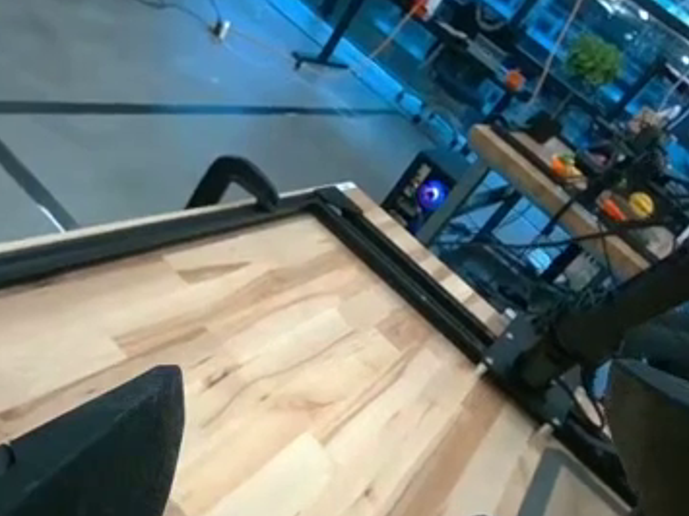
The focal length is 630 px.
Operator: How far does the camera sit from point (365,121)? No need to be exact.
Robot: about 189 in
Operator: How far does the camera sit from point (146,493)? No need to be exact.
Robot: about 3 in
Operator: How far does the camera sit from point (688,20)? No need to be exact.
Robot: about 172 in
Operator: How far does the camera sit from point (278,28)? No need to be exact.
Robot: about 205 in
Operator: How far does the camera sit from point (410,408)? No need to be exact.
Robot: about 26 in
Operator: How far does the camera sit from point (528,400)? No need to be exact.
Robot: about 31 in
